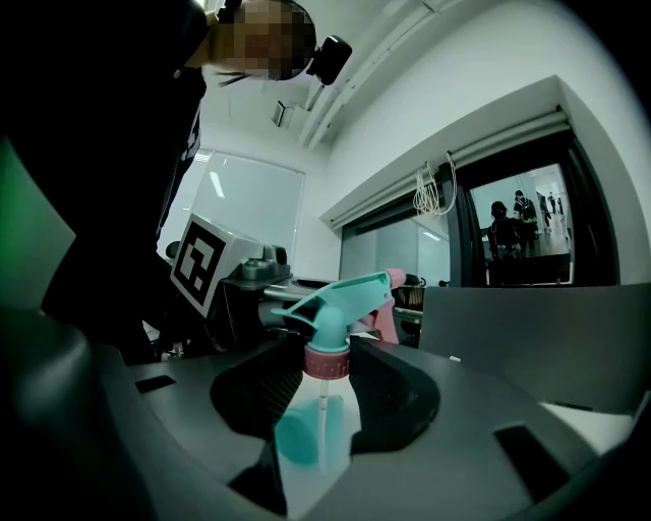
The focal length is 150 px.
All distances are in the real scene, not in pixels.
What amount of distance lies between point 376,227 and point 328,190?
71.4cm

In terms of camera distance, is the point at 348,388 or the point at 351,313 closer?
the point at 351,313

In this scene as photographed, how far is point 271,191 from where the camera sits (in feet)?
5.44

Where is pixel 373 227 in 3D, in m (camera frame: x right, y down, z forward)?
(0.551, -0.408, 1.717)

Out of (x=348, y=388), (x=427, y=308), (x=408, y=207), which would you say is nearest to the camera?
(x=348, y=388)

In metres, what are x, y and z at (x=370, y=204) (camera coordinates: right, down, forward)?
(0.384, -0.505, 1.252)

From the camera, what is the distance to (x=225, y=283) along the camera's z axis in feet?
0.30

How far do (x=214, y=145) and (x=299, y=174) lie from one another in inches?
45.75

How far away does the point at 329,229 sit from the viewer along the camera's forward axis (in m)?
1.90

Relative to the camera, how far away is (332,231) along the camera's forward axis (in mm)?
1914

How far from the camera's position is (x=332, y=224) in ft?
6.14

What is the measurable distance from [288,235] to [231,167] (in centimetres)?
108.1

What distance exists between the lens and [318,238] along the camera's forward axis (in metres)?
1.84

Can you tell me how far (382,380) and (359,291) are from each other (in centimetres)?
5.2

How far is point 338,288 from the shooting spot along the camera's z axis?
9.6 cm

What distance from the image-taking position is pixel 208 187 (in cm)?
136.4

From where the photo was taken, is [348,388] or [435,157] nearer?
[348,388]

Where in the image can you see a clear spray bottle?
[319, 433]
